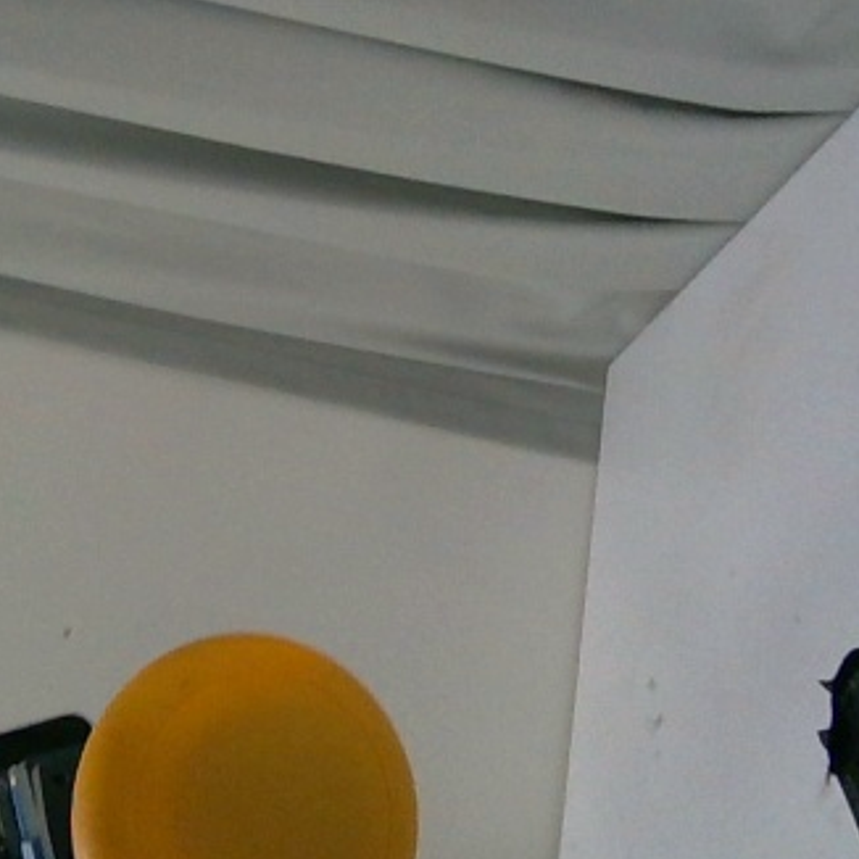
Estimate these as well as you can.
in-plane offset from the gripper's centerline to the cap at (243, 812): left 1.1 centimetres; down 0.8 centimetres
